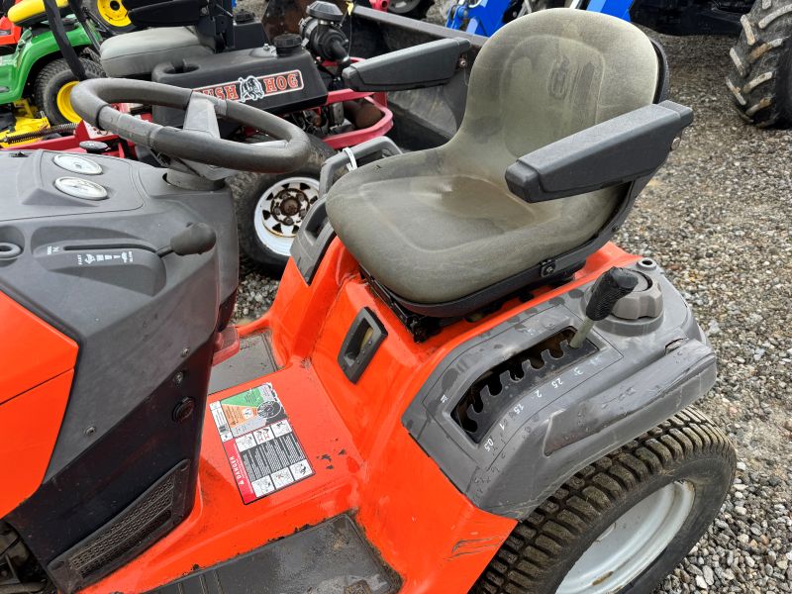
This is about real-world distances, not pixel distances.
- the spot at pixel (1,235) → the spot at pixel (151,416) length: 1.2 ft
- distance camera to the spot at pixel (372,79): 6.6 ft
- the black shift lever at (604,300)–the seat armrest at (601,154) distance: 0.8 ft
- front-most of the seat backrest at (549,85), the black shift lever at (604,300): the black shift lever
